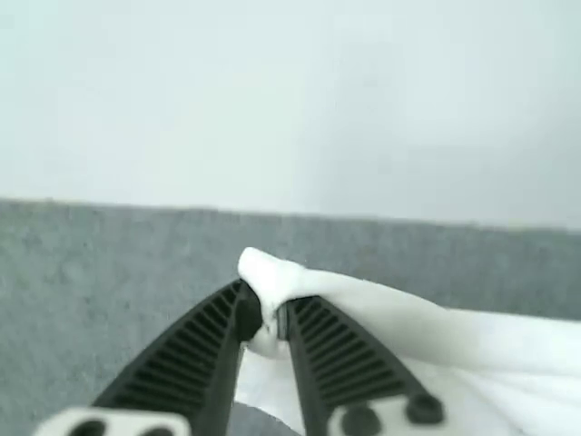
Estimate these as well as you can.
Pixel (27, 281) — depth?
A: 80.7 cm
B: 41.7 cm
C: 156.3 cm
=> B: 41.7 cm
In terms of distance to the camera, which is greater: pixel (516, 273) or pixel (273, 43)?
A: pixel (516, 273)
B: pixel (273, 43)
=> A: pixel (516, 273)
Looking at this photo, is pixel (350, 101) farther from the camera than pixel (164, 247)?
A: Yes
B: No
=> B: No
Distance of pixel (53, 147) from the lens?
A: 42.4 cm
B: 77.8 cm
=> A: 42.4 cm
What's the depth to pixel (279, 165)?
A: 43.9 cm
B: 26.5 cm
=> A: 43.9 cm
